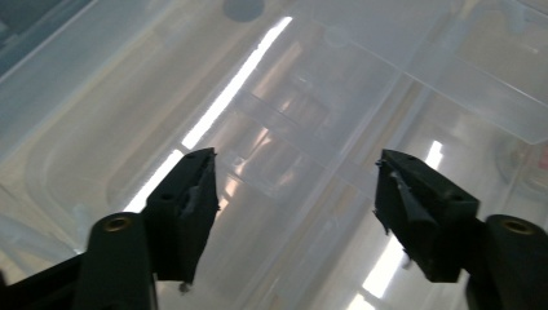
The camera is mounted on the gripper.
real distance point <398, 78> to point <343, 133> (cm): 9.3
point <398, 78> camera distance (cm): 30.2
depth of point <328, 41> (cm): 31.6
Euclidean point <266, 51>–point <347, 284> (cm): 24.7
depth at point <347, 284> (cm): 23.7
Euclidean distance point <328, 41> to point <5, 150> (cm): 34.9
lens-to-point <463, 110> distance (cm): 29.2
